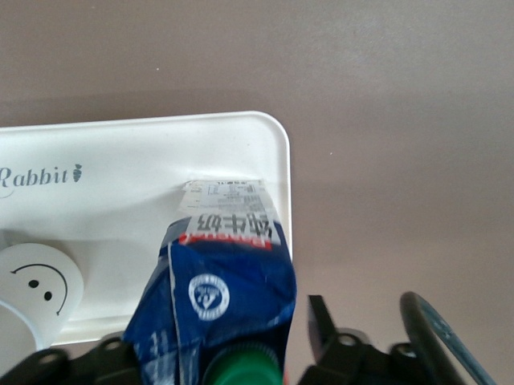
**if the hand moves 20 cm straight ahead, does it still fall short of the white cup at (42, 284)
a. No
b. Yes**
a

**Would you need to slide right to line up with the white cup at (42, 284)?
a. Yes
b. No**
b

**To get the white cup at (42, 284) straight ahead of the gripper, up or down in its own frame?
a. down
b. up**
a

